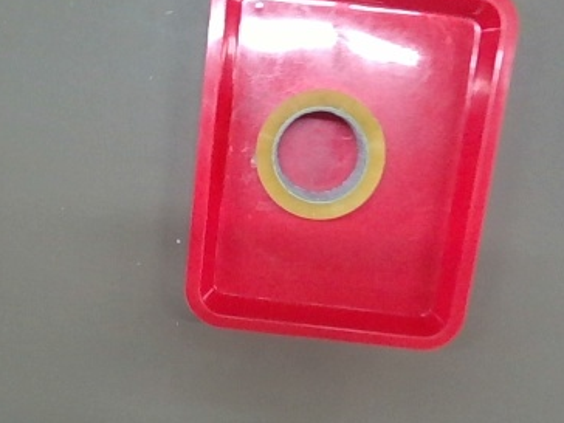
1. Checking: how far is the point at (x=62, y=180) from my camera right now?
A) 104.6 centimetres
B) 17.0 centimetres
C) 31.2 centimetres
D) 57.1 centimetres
D
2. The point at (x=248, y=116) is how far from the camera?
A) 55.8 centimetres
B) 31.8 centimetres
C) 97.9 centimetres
A
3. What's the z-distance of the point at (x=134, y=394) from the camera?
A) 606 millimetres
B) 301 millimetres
A
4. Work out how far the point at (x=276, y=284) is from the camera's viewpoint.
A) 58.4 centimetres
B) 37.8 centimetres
A
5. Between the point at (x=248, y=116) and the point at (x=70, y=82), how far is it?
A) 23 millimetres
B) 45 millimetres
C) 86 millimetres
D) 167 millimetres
D
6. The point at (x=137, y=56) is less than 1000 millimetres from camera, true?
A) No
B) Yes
B
